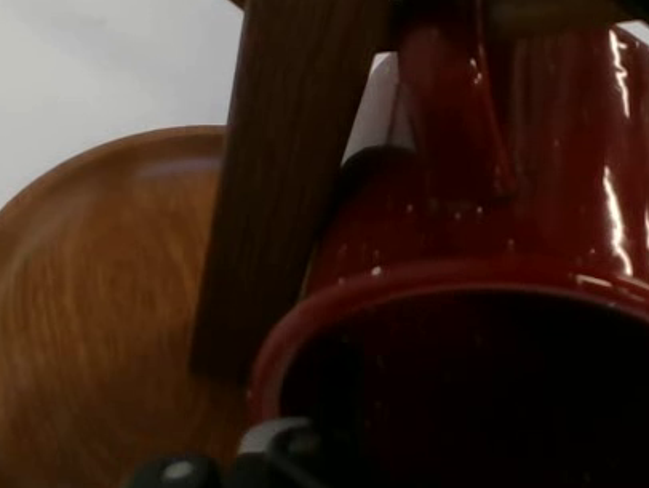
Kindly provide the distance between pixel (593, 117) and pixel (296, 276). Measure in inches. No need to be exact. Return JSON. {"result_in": 3}
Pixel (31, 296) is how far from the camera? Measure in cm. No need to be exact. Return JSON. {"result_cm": 27}
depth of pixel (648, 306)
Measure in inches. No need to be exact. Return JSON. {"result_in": 6}
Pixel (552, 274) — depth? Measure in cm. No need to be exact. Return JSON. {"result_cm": 16}
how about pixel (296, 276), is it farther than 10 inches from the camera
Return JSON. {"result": false}
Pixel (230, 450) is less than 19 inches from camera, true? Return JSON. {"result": true}
